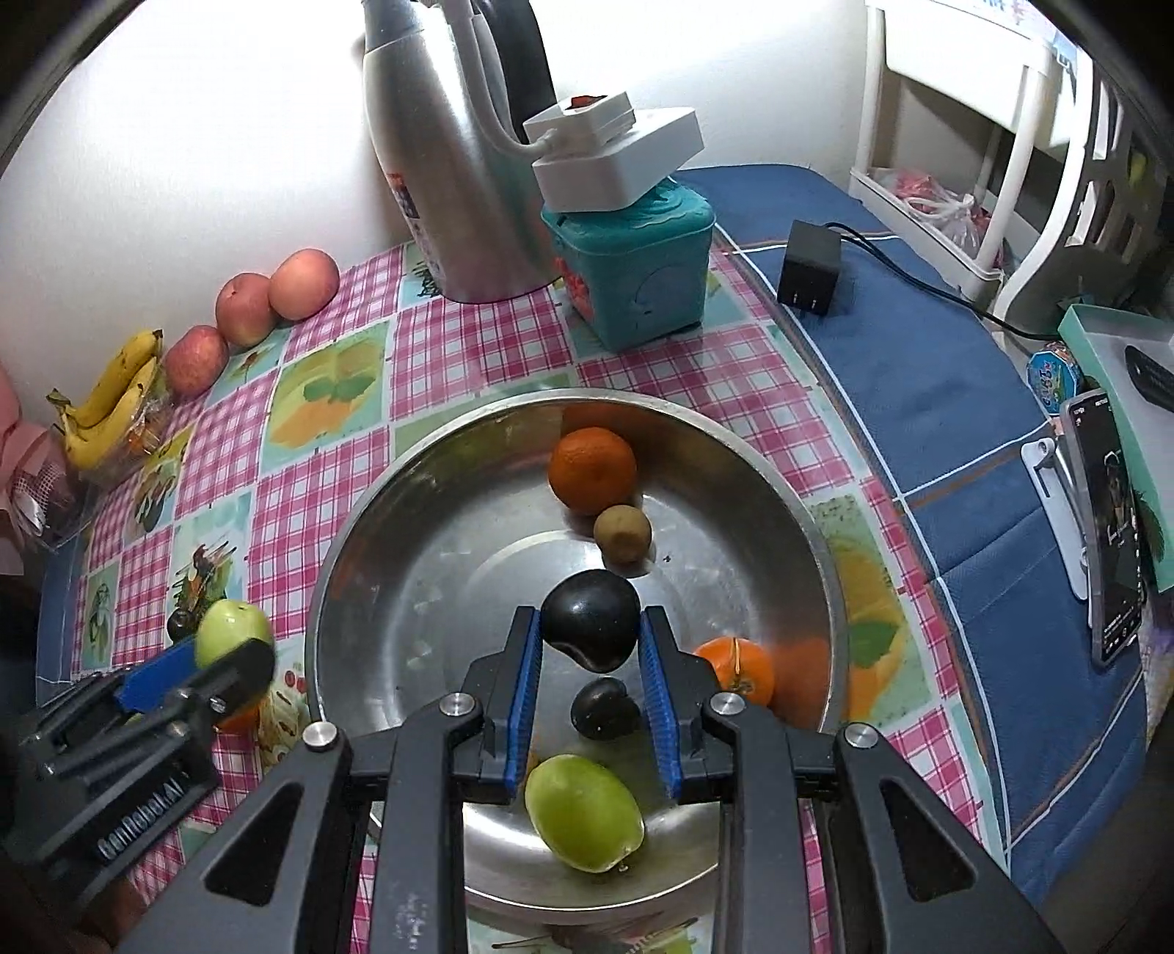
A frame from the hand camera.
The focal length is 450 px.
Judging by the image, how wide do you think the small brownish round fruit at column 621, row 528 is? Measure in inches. The small brownish round fruit at column 621, row 528 is approximately 0.9 in in width.
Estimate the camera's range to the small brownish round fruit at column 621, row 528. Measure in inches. The distance from the camera to the small brownish round fruit at column 621, row 528 is 7.5 in.
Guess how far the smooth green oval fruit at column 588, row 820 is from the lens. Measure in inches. The z-distance from the camera to the smooth green oval fruit at column 588, row 820 is 5.1 in.
